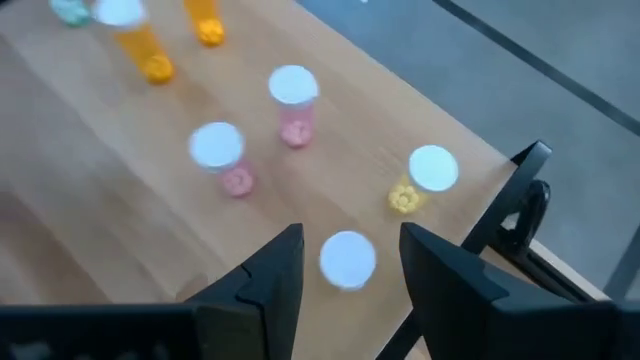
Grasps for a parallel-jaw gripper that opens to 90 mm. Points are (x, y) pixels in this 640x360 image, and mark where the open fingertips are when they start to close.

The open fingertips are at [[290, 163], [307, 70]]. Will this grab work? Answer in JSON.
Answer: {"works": true}

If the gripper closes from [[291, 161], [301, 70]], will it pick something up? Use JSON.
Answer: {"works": true}

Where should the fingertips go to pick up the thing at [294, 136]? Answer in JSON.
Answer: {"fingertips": [[258, 115], [330, 111]]}

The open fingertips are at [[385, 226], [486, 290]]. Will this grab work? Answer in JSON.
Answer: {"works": false, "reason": "misses"}

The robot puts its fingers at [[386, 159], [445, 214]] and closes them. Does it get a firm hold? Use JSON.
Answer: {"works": true}

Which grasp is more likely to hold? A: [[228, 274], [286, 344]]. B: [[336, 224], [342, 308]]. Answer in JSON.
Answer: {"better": "B", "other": "misses"}

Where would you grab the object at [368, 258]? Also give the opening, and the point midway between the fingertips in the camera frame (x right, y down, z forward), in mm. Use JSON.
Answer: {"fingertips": [[314, 232], [371, 298]], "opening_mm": 48, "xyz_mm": [9, 48, 182]}

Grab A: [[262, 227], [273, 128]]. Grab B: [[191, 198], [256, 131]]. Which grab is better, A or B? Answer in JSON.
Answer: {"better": "B", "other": "slips"}

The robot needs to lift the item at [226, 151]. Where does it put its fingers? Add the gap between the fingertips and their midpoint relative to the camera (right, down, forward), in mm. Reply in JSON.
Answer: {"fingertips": [[193, 187], [264, 148]], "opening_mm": 49, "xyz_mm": [-59, -8, 198]}

